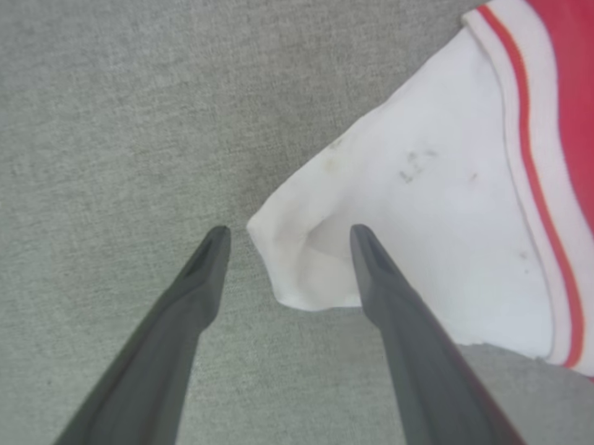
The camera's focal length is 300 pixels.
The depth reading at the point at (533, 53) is 10 centimeters.
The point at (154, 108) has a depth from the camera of 11 centimeters.
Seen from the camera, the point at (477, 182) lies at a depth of 11 centimeters.
